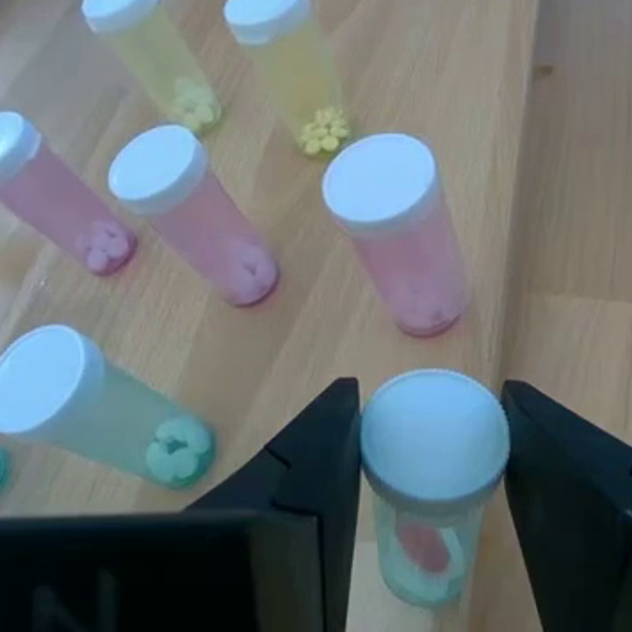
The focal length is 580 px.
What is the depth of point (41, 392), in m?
0.126
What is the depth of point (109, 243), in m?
0.223
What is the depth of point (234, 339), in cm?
19.7
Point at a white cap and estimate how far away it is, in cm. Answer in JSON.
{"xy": [435, 424], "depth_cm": 10.3}
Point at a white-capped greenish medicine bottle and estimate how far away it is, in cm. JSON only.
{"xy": [66, 401], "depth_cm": 12.6}
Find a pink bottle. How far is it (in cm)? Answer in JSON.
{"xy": [4, 159], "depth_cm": 17.6}
